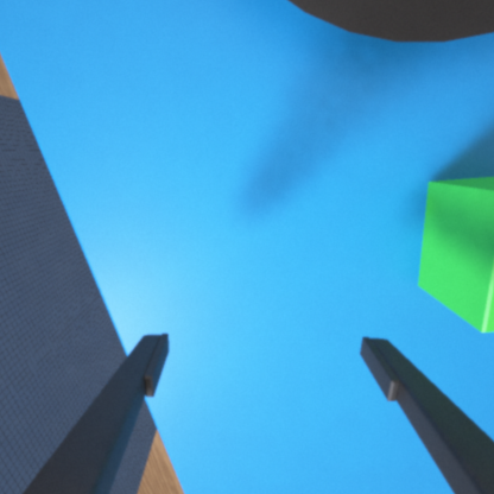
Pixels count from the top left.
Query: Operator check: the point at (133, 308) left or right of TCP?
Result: Left.
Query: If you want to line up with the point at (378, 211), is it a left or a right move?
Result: Right.
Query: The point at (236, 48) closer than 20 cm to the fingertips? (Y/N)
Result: Y.
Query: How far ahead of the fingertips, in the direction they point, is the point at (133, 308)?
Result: Approx. 45 mm.
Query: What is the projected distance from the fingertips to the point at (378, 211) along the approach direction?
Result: Approx. 45 mm.
